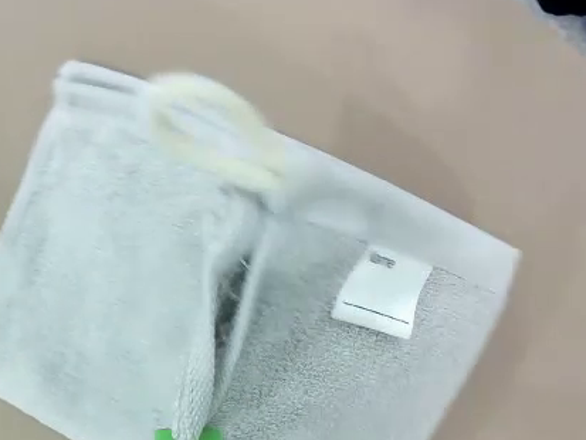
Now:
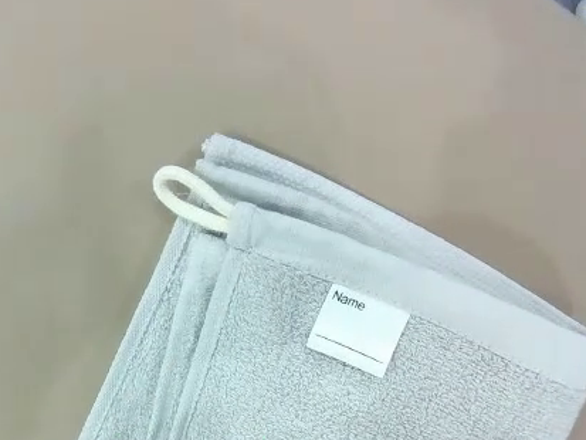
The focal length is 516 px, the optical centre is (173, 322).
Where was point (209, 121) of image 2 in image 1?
[65, 54]
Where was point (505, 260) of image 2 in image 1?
[329, 143]
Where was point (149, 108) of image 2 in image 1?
[19, 50]
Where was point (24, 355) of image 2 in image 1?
out of view
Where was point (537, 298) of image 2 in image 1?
[366, 176]
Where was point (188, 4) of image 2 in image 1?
out of view
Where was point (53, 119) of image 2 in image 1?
out of view
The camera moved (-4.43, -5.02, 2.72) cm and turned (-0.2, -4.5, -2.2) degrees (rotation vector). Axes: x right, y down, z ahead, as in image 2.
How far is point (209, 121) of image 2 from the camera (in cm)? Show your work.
In image 1: (65, 54)
Lens distortion: too large to triangulate
Estimated depth ≈ 19.7 cm
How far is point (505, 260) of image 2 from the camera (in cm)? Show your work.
In image 1: (329, 143)
Lens distortion: too large to triangulate
Estimated depth ≈ 17.1 cm
